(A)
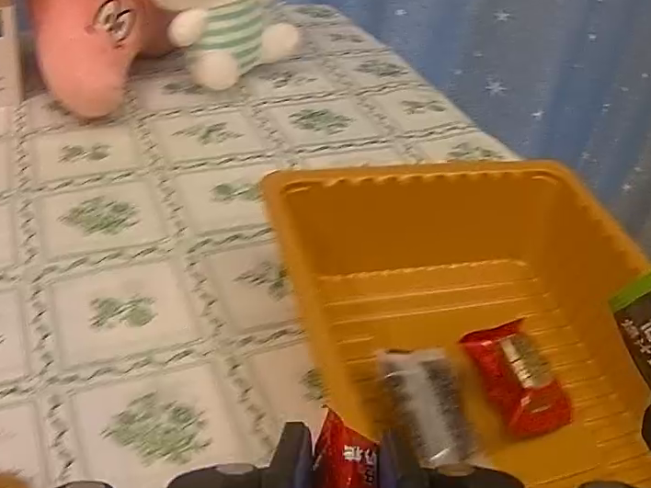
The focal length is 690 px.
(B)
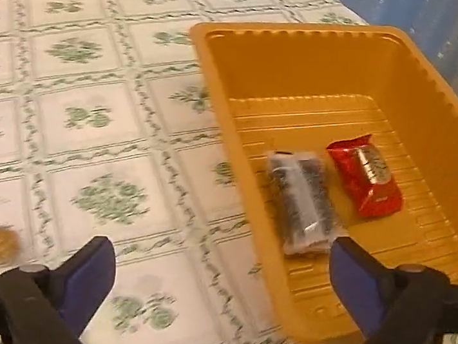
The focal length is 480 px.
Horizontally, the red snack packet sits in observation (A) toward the right.
